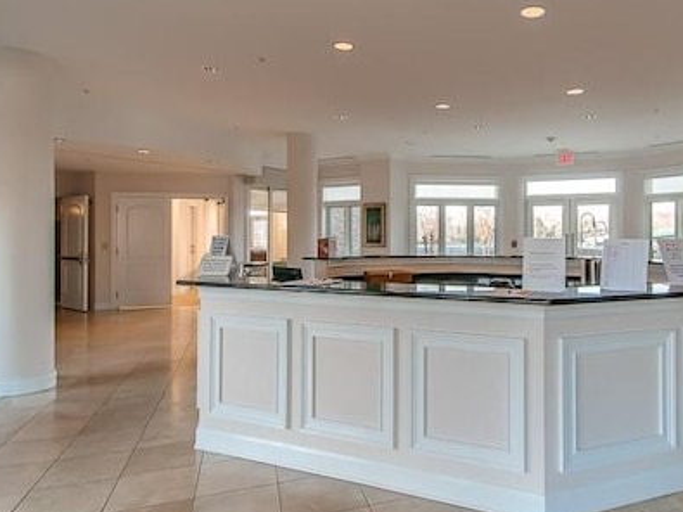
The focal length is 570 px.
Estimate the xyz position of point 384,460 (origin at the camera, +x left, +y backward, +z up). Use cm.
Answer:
(-23, -301, -105)

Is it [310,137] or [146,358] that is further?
[310,137]

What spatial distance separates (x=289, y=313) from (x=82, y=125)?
14.3 ft

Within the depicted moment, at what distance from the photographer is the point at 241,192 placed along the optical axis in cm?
1055

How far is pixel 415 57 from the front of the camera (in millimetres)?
4610

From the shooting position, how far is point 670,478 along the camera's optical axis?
9.00 ft

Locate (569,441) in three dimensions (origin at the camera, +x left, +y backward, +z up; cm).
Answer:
(-106, -258, -86)

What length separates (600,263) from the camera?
10.1 feet

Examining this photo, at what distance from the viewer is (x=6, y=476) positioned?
3.44 meters

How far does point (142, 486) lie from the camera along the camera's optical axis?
126 inches

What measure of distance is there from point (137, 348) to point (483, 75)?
191 inches

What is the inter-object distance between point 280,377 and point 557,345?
158cm

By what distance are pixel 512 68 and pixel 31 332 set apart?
460 centimetres

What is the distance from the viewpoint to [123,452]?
372 centimetres

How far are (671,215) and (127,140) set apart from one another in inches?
328

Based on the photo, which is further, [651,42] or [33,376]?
[33,376]

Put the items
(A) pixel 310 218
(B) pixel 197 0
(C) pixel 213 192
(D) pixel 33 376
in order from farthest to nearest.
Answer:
1. (C) pixel 213 192
2. (A) pixel 310 218
3. (D) pixel 33 376
4. (B) pixel 197 0

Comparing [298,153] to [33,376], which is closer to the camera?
[33,376]

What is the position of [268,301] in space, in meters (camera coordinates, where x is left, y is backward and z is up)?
(0.40, -3.41, -0.26)

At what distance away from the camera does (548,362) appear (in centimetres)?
254

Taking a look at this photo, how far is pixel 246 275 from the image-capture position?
411cm

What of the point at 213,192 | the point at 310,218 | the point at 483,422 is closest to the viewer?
the point at 483,422

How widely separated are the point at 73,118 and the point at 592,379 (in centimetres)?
586
